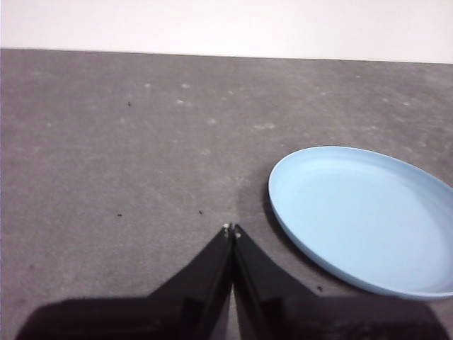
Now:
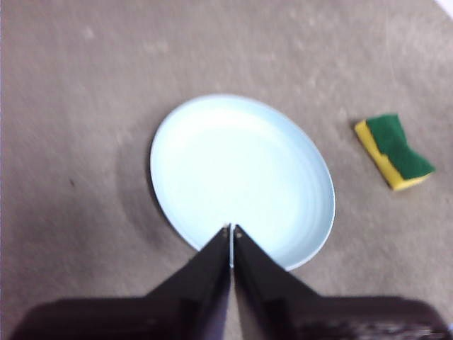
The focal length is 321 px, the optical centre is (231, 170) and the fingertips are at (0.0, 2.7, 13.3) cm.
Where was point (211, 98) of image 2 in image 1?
[319, 147]
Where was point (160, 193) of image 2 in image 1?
[280, 219]
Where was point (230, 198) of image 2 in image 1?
[355, 232]
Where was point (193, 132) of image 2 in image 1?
[305, 176]
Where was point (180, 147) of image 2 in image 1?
[294, 187]
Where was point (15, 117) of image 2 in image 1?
[157, 169]
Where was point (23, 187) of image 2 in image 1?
[162, 214]
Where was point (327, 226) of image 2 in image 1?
out of view
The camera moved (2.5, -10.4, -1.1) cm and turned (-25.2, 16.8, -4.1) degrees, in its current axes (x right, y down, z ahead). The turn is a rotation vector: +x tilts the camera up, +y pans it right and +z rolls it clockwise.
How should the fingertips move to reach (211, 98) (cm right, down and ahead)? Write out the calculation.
Same point in image 1: (319, 147)
Lens distortion: small
Without the rotation = (319, 147) rotated by (25.2, -16.8, 4.1) degrees = (234, -3)
Parallax in y = -3 - 98 = -101 px
Pixels from centre = -3 - 170 = -173 px
Depth = (focal length * move down - pixels from centre * move ahead) / parallax = (321 * (-10.4) - (-173) * (-1.1)) / (-101) = (-3338.4 - 190.3) / (-101) = -3528.7 / (-101) = 34.9 cm
Right of the camera = (x - centre x) * depth / focal length = (211 - 231) * 34.9 / 321 = -2.2 cm
Down from the camera = (y - centre y) * depth / focal length = (98 - 170) * 34.9 / 321 = -7.8 cm
Offset = (right, down, depth) - fingertips = (-2.2, -7.8, 34.9) - (0.0, 2.7, 13.3) = (-2.2, -10.5, 21.6) cm
Between the fingers? no
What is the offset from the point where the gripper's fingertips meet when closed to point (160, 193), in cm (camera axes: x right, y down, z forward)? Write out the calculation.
Same point in image 1: (280, 219)
Lens distortion: small
Without the rotation = (280, 219) rotated by (25.2, -16.8, 4.1) degrees = (185, 74)
Parallax in y = 74 - 193 = -119 px
Pixels from centre = 74 - 170 = -96 px
Depth = (focal length * move down - pixels from centre * move ahead) / parallax = (321 * (-10.4) - (-96) * (-1.1)) / (-119) = (-3338.4 - 105.6) / (-119) = -3444 / (-119) = 28.9 cm
Right of the camera = (x - centre x) * depth / focal length = (160 - 231) * 28.9 / 321 = -6.4 cm
Down from the camera = (y - centre y) * depth / focal length = (193 - 170) * 28.9 / 321 = 2.1 cm
Offset = (right, down, depth) - fingertips = (-6.4, 2.1, 28.9) - (0.0, 2.7, 13.3) = (-6.4, -0.6, 15.6) cm
Between the fingers? no
